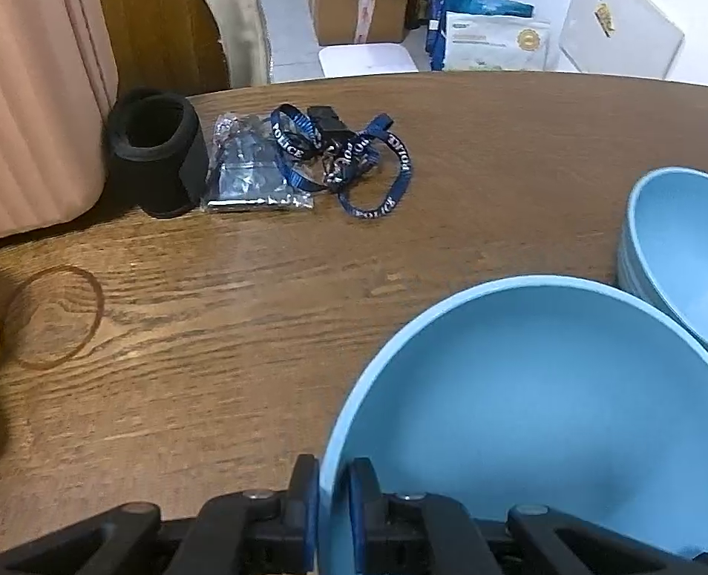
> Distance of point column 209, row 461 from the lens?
I'd estimate 27.2 cm.
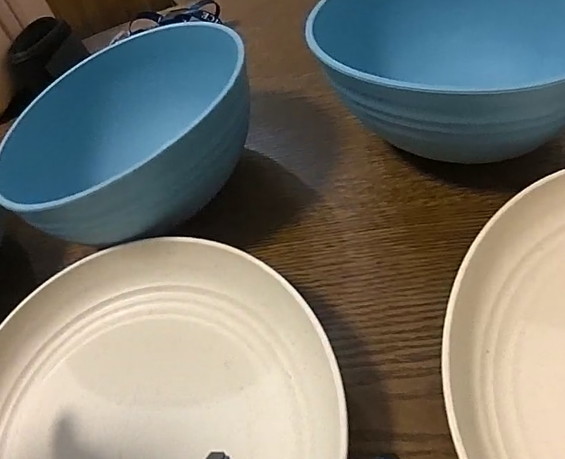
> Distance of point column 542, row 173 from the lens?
I'd estimate 24.1 cm.
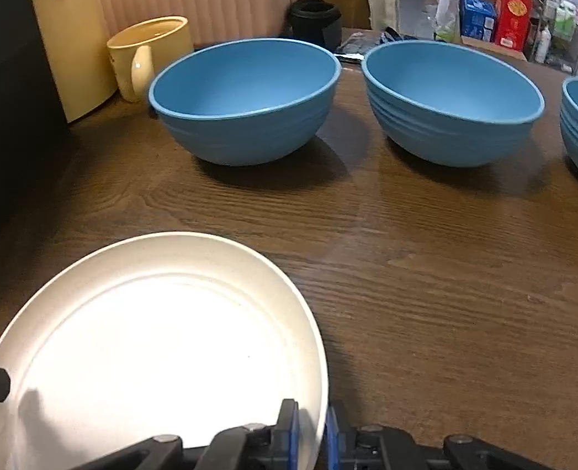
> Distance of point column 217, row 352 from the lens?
I'd estimate 18.3 cm.
